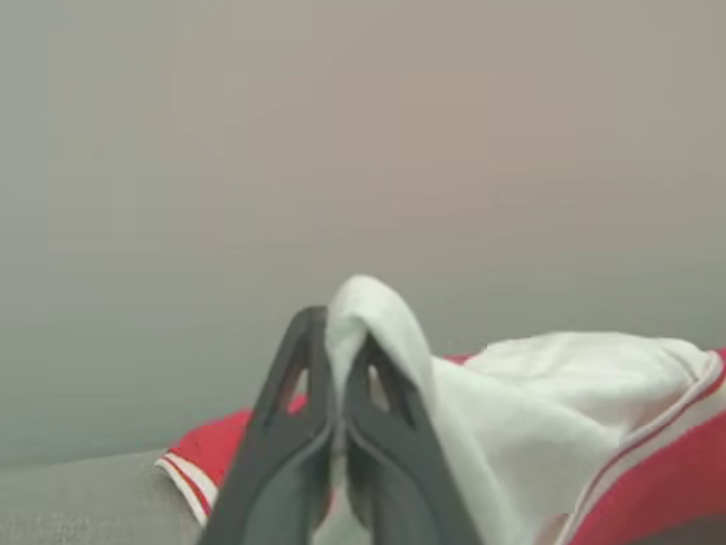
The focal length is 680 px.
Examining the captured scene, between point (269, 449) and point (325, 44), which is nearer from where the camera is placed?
point (269, 449)

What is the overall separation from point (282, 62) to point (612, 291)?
0.35 metres

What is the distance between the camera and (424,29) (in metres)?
0.46

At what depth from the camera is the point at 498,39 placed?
0.47 meters

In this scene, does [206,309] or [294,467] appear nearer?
[294,467]

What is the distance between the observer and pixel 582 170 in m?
0.53

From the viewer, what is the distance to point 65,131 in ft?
1.45

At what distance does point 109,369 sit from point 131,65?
255mm

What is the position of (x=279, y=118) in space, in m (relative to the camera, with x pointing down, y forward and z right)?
(-0.108, 0.466, -0.058)

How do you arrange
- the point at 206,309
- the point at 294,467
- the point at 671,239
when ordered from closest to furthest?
the point at 294,467 < the point at 206,309 < the point at 671,239

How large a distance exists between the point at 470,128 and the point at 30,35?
0.30 meters

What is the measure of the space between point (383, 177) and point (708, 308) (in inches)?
13.50

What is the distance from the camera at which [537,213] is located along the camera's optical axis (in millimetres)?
546

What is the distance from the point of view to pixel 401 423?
0.268 ft

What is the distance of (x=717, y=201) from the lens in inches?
22.62

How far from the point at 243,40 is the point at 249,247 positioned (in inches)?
6.06

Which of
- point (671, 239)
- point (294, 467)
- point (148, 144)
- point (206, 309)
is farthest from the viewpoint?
point (671, 239)

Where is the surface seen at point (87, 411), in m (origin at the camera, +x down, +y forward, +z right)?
(0.120, 0.563, -0.239)

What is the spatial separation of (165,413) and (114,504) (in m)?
0.28

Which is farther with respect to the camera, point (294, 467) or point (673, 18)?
point (673, 18)

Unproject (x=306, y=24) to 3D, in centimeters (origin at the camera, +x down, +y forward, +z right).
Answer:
(-16.4, 43.8, -3.7)

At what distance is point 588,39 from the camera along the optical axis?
1.577ft

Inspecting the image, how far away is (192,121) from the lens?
0.46m
